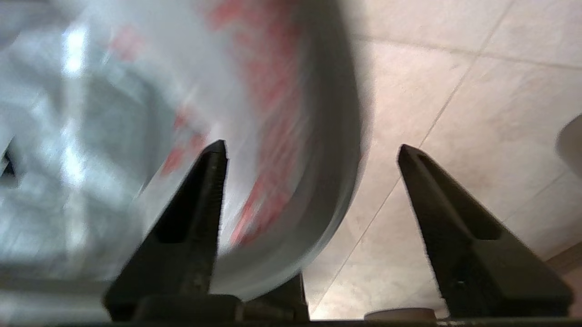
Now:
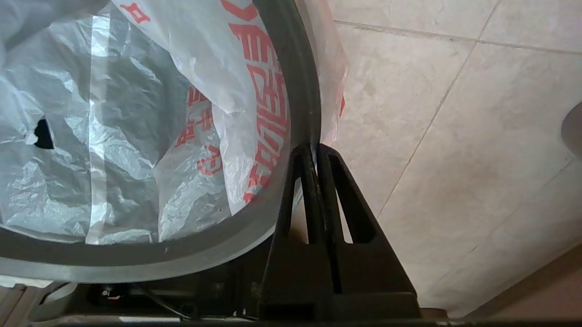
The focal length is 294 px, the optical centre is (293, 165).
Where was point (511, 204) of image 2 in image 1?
[503, 212]
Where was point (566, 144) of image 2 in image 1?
[561, 156]
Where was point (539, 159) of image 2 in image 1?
[533, 170]
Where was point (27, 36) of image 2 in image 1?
out of view
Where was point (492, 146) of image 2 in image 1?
[488, 157]
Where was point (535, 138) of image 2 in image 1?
[531, 150]
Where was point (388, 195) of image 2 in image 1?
[382, 203]
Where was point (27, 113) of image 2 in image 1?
out of view
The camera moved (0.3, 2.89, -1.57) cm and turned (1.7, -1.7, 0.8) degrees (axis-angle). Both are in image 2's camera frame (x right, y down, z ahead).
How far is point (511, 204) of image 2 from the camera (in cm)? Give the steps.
Same point in image 1: (503, 212)
Lens distortion: small
Corrected for the turn = (503, 212) rotated by (-1.7, 1.7, -0.8) degrees = (518, 219)
Disparity in y = 219 - 204 = 15 px
Pixels from centre = 219 - 165 = 54 px
Depth = (focal length * move down - pixels from centre * move ahead) / disparity = (294 * 2.89 - 54 * (-1.57)) / 15 = (849.66 - (-84.78)) / 15 = 934.44 / 15 = 62.3 cm
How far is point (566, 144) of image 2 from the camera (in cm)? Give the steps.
Same point in image 1: (561, 156)
Lens distortion: small
Corrected for the turn = (561, 156) rotated by (-1.7, 1.7, -0.8) degrees = (577, 161)
Disparity in y = 161 - 144 = 17 px
Pixels from centre = 161 - 165 = -4 px
Depth = (focal length * move down - pixels from centre * move ahead) / disparity = (294 * 2.89 - (-4) * (-1.57)) / 17 = (849.66 - 6.28) / 17 = 843.38 / 17 = 49.6 cm
